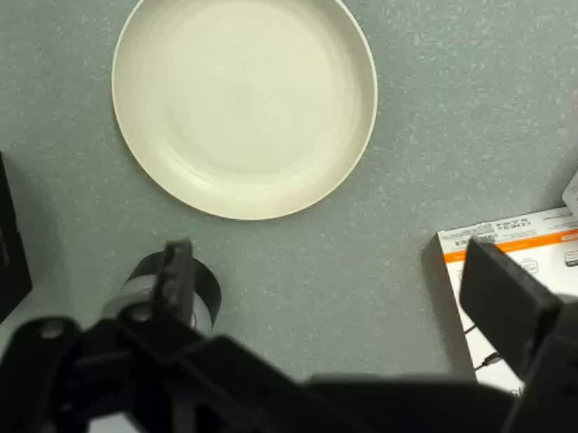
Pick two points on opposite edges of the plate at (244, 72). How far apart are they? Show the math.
Actual size ≈ 25.2 cm
Opposite edges: (112, 87), (377, 87)
Size in the image = 377 - 112 = 265 px
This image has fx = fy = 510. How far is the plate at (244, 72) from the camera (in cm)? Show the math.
Distance = focal length × actual size / size in the image = 510 × 25.2 / 265 = 48.5 cm
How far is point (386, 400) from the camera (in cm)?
9.1
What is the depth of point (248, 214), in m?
0.534
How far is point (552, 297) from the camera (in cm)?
12.7
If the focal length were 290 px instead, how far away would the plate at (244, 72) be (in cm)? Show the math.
Distance = focal length × actual size / size in the image = 290 × 25.2 / 265 = 27.6 cm
